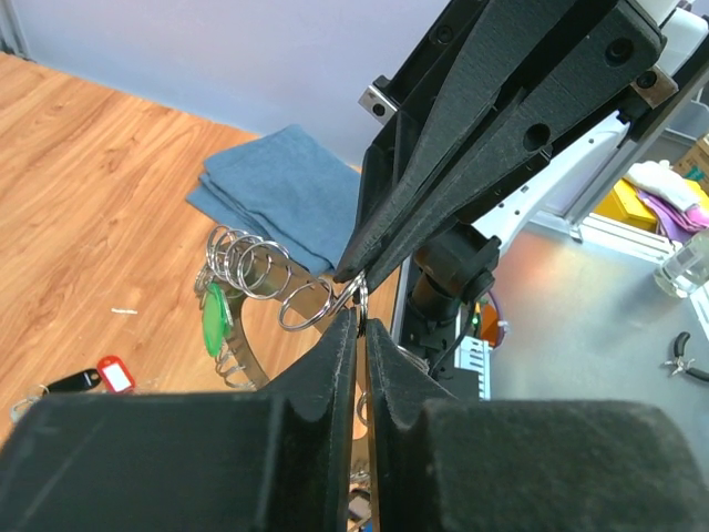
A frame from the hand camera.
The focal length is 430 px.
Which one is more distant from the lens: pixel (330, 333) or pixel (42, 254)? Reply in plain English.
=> As for pixel (330, 333) and pixel (42, 254), the farther away is pixel (42, 254).
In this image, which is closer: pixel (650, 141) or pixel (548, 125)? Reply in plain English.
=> Comparing how far pixel (650, 141) and pixel (548, 125) are from the camera, the nearer is pixel (548, 125).
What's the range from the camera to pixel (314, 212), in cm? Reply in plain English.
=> Relative to the camera, pixel (314, 212) sits at a depth of 61 cm.
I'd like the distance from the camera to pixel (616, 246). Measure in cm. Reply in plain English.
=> The depth of pixel (616, 246) is 77 cm.
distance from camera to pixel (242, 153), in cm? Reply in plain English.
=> Relative to the camera, pixel (242, 153) sits at a depth of 64 cm.
